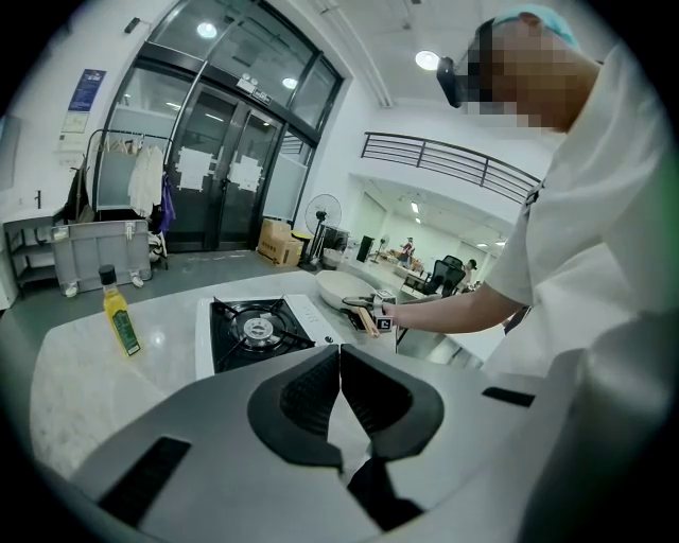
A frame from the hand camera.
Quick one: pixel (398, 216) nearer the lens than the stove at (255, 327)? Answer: No
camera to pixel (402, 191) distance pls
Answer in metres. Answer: 4.028 metres
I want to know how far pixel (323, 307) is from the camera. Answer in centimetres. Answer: 64.8 centimetres
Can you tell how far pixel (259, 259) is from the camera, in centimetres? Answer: 267.1 centimetres
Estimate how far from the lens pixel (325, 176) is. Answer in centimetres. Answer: 325.3 centimetres
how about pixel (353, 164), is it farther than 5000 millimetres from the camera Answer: No
